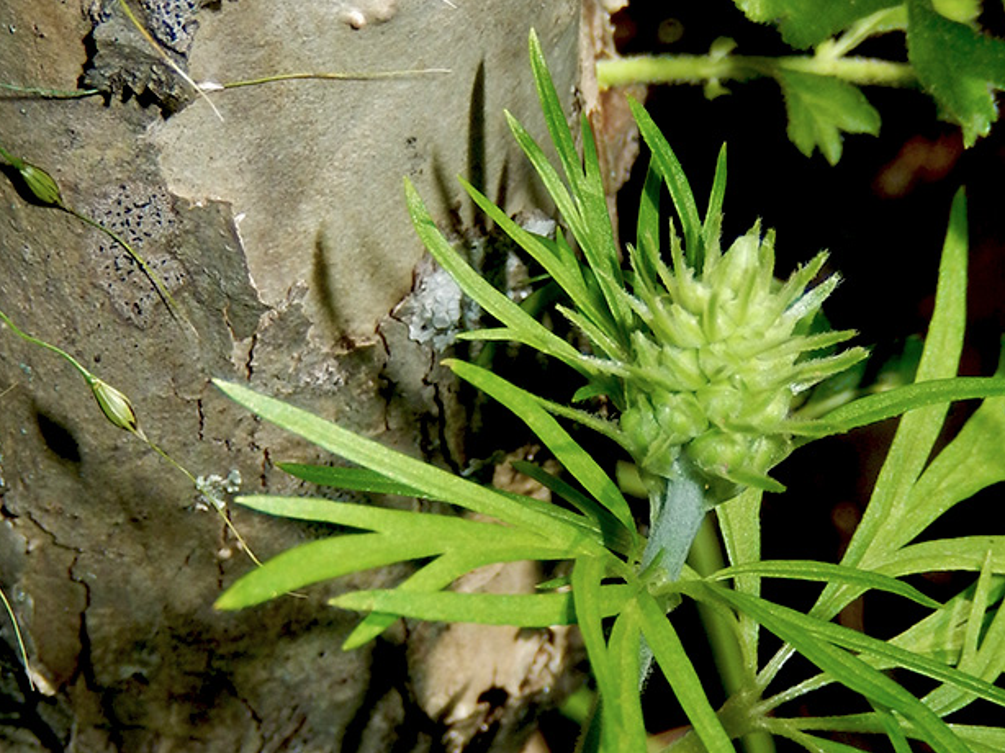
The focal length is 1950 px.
Give me the range from the camera to the green flower bud cluster seen at [722, 364].
A. 4.3 inches B. 2.3 inches C. 8.0 inches
=> C
Please identify which of point [524, 655] and point [193, 457] is nearest the camera.
A. point [193, 457] B. point [524, 655]
=> A
Which is at a greater distance from the camera, the green stem seen at [747, 67] or point [755, 171]?
A. point [755, 171] B. the green stem seen at [747, 67]
=> A
From this vantage point, how far off is point [46, 629]?
A. 9.8 inches B. 19.9 inches
=> A
I'd like to know the distance between the green flower bud cluster seen at [722, 364] and the green stem seen at [747, 67].
A. 3.3 inches B. 1.6 inches
=> A
